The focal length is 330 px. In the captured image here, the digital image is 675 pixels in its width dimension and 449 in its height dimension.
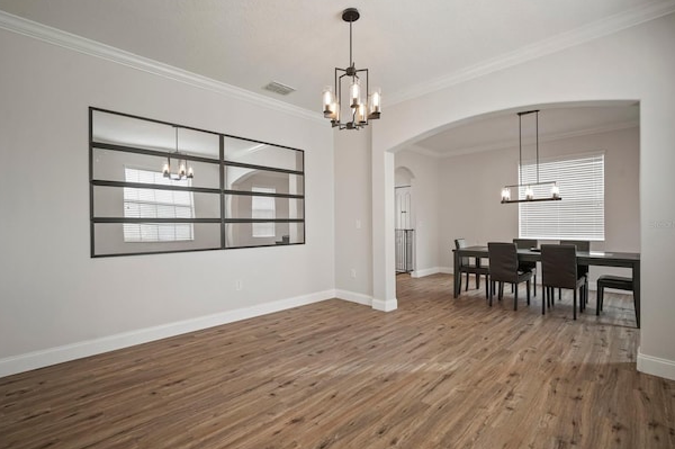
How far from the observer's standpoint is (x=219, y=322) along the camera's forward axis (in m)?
4.15

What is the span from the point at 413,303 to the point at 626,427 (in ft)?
10.7

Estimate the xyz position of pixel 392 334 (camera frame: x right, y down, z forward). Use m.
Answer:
(0.62, 1.26, 3.81)

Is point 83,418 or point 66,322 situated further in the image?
point 66,322

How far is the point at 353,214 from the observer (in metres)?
5.39

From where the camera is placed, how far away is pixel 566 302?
17.6 feet

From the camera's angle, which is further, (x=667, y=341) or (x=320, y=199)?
(x=320, y=199)

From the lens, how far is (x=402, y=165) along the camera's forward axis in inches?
300

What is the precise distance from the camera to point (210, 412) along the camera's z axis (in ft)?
7.39

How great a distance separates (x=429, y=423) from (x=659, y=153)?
2.89m

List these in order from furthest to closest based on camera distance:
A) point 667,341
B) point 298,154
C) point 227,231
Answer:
point 298,154 > point 227,231 > point 667,341

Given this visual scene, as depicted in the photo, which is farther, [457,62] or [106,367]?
[457,62]

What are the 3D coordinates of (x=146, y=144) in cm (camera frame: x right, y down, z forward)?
(-210, -88, 358)

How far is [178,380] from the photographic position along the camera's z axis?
2.70 metres

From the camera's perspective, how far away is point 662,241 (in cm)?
281

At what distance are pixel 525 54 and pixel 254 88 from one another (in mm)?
3156

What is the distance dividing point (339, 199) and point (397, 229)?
3528 millimetres

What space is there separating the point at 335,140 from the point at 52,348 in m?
4.52

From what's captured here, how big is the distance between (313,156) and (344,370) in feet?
11.3

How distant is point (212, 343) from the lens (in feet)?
11.5

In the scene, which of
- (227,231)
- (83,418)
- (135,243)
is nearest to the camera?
(83,418)

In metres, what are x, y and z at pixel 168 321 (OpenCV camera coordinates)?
(-1.93, 1.10, 3.71)

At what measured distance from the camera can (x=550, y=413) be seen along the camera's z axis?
225cm
